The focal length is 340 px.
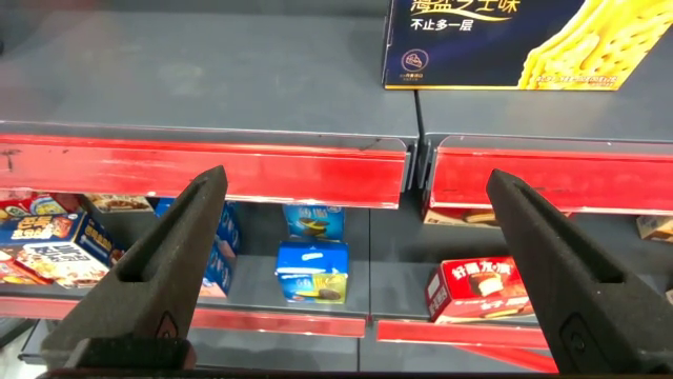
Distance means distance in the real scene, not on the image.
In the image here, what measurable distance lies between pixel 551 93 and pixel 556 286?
7.56 inches

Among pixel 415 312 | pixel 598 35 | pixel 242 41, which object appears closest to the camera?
pixel 598 35

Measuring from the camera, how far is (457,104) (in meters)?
0.226

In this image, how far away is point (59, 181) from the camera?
9.17 inches

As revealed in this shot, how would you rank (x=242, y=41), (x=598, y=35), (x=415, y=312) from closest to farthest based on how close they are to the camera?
(x=598, y=35) → (x=242, y=41) → (x=415, y=312)

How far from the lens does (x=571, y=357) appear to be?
0.269 feet

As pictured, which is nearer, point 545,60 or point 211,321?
point 545,60

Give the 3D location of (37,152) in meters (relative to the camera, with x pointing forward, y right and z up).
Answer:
(0.220, -0.193, 0.025)

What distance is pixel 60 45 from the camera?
27.0 cm

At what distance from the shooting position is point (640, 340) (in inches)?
2.57

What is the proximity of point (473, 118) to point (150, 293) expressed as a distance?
20.5 centimetres

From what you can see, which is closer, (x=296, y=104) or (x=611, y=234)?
(x=296, y=104)

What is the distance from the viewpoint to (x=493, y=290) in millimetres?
459

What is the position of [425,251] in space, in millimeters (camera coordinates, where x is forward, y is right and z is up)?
(606, 159, -108)

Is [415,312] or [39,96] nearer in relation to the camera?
[39,96]

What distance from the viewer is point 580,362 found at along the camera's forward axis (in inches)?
3.10

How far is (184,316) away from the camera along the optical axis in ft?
0.286

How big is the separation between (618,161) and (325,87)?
0.615 feet

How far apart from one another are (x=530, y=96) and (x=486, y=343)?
46.0 centimetres

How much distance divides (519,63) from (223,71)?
20.2 cm

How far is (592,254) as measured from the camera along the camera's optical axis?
84 mm

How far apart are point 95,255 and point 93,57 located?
34.8 centimetres

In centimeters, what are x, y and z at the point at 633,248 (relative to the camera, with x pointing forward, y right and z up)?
(59.4, 52.2, -10.3)
